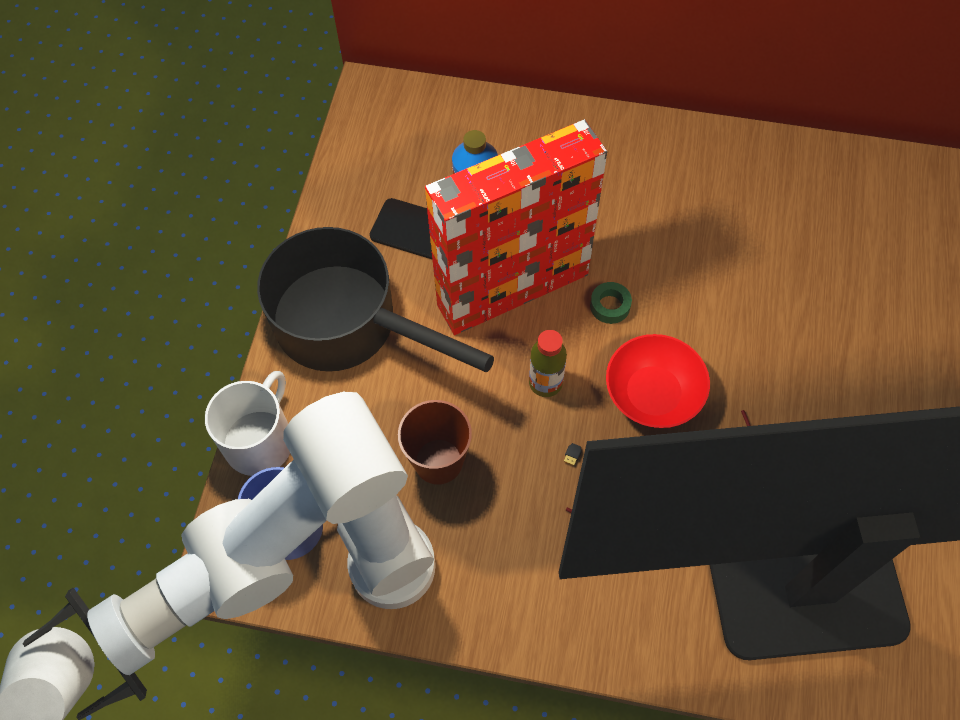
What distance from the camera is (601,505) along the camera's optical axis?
87.1 centimetres

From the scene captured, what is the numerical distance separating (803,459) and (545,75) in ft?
3.05

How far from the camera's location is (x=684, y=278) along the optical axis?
55.94 inches

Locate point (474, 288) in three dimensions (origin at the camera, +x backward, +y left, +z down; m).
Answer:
(-1.301, 0.007, -0.091)

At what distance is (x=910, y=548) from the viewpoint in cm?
124.7

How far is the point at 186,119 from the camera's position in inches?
105.65

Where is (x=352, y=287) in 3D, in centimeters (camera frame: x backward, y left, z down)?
(-141.7, 17.7, -10.1)

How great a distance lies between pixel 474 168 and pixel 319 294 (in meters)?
0.35

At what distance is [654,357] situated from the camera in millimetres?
1355

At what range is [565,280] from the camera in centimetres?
140.5

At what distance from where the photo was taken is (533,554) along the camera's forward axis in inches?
49.21

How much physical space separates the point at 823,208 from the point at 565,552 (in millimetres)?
748

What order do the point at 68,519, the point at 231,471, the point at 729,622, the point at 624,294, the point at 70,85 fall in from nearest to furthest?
the point at 729,622 < the point at 231,471 < the point at 624,294 < the point at 68,519 < the point at 70,85

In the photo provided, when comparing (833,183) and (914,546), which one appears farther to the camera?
(833,183)

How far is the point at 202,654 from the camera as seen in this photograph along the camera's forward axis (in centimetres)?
207.2

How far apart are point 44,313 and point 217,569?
170.3 cm

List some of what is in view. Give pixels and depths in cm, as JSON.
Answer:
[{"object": "cup", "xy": [45, 676], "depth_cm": 90.9}, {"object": "plug", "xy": [572, 454], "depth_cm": 129.9}]

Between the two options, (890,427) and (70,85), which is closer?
(890,427)
